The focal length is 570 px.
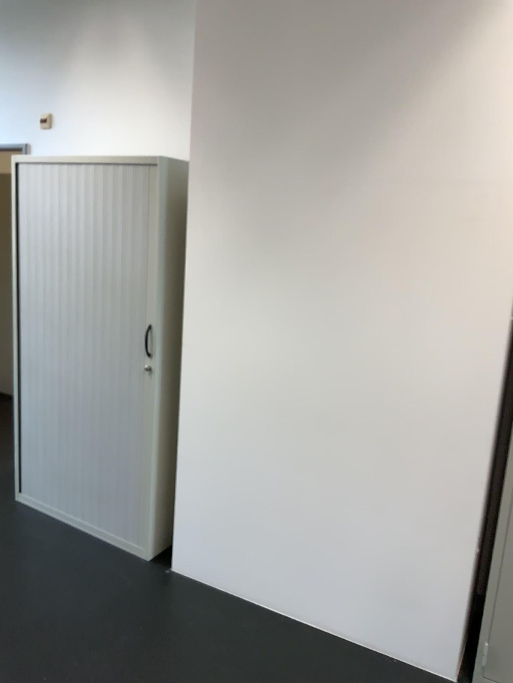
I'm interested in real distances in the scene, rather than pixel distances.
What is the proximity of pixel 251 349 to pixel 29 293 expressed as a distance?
1390mm

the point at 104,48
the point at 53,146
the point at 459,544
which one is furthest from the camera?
the point at 53,146

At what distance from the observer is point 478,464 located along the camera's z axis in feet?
6.57

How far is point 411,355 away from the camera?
2.07 m

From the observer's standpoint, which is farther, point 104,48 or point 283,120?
point 104,48

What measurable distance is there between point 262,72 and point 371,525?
1.81 metres

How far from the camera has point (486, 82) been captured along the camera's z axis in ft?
6.01

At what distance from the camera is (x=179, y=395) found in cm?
259

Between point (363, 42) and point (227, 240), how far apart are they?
883mm

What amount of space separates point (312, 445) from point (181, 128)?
1.76 meters

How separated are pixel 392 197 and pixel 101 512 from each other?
6.90 feet

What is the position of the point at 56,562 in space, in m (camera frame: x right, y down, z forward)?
(-0.93, 1.07, 2.67)

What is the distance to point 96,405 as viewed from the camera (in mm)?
2859

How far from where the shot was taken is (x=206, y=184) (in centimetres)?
238

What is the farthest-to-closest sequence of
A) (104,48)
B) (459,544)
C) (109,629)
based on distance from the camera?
(104,48) > (109,629) > (459,544)

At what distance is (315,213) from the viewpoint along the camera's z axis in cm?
217

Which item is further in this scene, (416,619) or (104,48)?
(104,48)

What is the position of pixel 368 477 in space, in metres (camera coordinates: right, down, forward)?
(0.44, 0.56, 2.21)

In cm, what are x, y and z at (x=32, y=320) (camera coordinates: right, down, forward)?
(-120, -7, 306)

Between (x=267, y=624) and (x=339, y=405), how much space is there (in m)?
0.98

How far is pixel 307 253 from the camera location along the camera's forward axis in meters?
2.21

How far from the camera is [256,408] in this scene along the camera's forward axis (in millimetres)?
2408

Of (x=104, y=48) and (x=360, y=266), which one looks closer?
(x=360, y=266)
